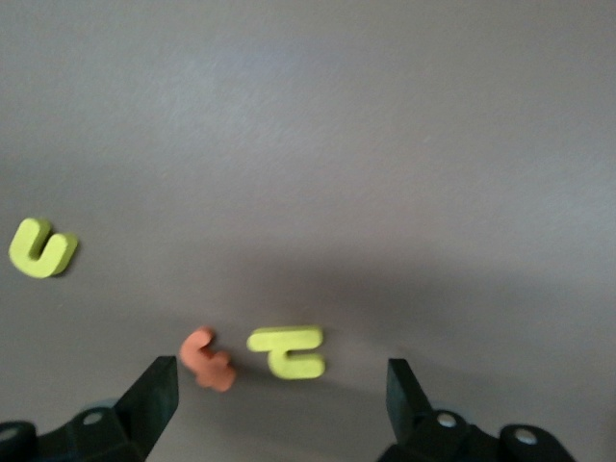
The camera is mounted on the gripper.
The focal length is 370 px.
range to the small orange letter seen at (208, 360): 17 centimetres
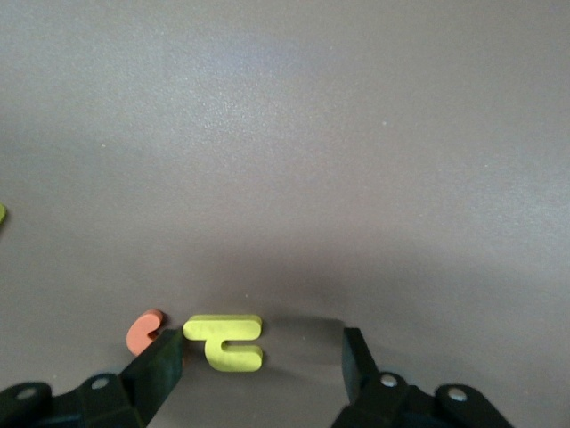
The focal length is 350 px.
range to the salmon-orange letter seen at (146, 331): 15 centimetres
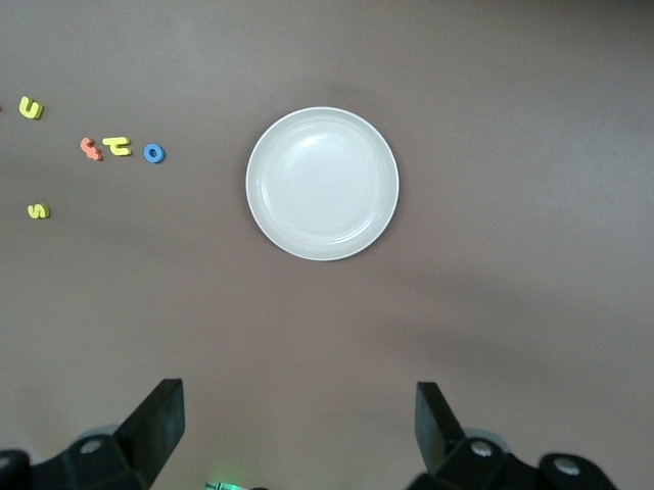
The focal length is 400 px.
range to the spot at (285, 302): 58 centimetres
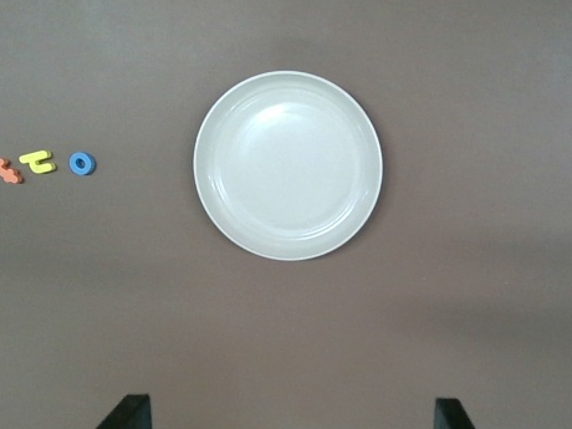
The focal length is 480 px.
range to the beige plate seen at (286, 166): 53 centimetres
